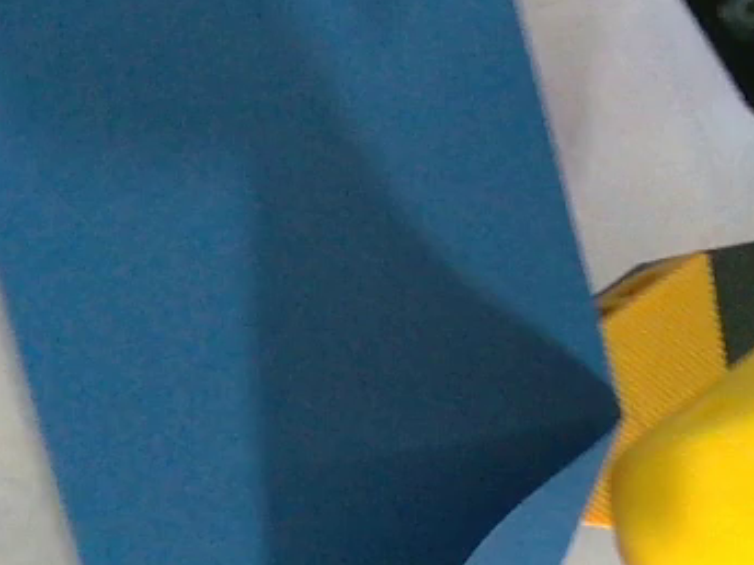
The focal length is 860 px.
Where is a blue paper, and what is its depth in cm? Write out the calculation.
Location: (253, 134)
Edge pixels: (48, 447), (588, 293)
Apparent size = √((588 − 48)² + (447 − 293)²) = 562 px
Real size ≈ 8.8 cm
Distance from the camera = focal length × real size ÷ apparent size = 860 × 8.8 ÷ 562 = 13.5 cm
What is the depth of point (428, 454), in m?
0.140
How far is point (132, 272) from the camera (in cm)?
12.9
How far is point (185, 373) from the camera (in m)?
0.130
